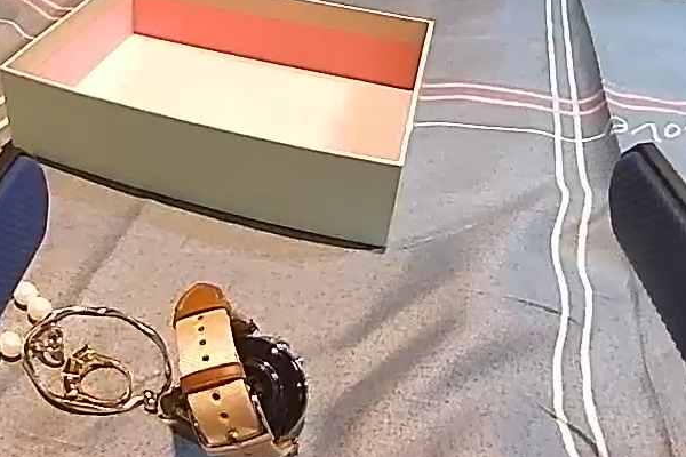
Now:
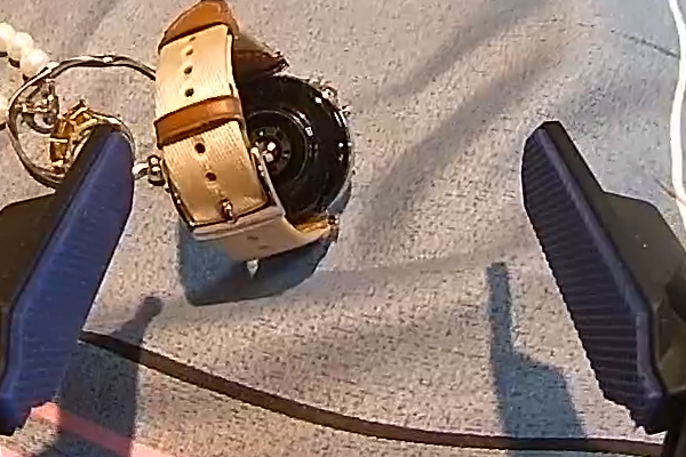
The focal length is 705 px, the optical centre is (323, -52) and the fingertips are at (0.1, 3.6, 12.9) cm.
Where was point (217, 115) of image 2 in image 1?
[229, 375]
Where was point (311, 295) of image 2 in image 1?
out of view
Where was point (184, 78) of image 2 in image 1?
[200, 347]
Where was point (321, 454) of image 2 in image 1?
out of view
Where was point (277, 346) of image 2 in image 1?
out of view
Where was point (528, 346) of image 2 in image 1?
out of view
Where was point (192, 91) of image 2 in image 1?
[208, 358]
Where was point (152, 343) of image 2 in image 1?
out of view
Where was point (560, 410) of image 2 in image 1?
out of view
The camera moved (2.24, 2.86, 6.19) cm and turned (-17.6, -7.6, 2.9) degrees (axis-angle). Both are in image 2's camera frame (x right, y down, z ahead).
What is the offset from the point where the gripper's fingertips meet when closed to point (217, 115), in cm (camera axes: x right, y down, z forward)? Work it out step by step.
In image 1: (229, 375)
Lens distortion: too large to triangulate
Estimated depth ≈ 12.7 cm
Right of the camera = (x - centre x) · depth / focal length = (217 - 323) · 12.7 / 705 = -1.9 cm
Down from the camera = (y - centre y) · depth / focal length = (115 - (-52)) · 12.7 / 705 = 3.0 cm
Offset = (right, down, depth) - fingertips = (-1.9, 3.0, 12.7) - (0.1, 3.6, 12.9) = (-2.0, -0.6, -0.2) cm
Would the fingertips close on that exact spot? maybe
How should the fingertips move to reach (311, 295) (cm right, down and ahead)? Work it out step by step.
In image 1: out of view, so can't triangulate
Estimated depth ≈ 14.0 cm
Right of the camera ≈ -0.3 cm
Down from the camera ≈ 7.5 cm
Offset = (right, down, depth) - fingertips = (-0.3, 7.5, 14.0) - (0.1, 3.6, 12.9) = (-0.4, 3.9, 1.1) cm
Would the fingertips close on that exact spot? no
